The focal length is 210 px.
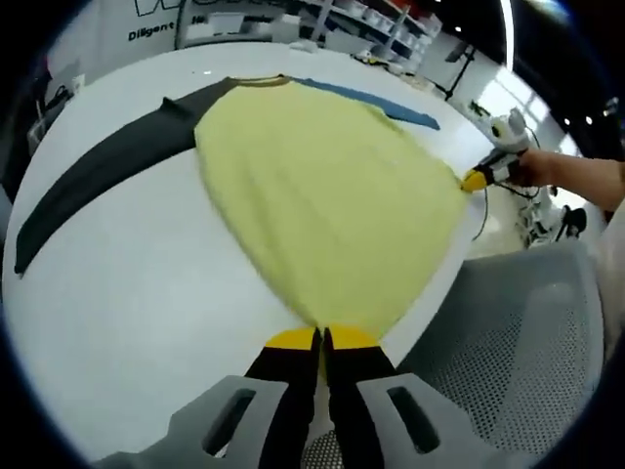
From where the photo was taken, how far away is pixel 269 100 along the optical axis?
255 mm

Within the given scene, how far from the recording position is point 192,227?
0.430ft

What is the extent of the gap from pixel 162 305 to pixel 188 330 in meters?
0.024

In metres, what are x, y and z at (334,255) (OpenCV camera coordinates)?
(0.013, 0.016, 0.153)

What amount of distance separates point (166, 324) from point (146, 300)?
0.071ft

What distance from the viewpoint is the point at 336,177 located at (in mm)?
201

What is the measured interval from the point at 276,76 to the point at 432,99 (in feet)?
3.578

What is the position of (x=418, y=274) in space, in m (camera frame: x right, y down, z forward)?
(0.091, 0.036, 0.167)

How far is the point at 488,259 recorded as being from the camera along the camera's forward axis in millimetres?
183

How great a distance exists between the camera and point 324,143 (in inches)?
8.95

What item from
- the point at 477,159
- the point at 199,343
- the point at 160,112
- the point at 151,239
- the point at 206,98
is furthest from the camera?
the point at 477,159

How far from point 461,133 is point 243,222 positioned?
0.881 m

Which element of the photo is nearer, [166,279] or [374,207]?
[166,279]

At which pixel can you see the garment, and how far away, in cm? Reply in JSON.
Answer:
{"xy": [322, 195], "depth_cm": 18.1}

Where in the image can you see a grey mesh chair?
[517, 352]

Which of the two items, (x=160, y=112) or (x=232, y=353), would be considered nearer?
(x=232, y=353)

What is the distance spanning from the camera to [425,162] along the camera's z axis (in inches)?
11.53

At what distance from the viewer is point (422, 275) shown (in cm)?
16.8

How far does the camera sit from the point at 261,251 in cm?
13.8
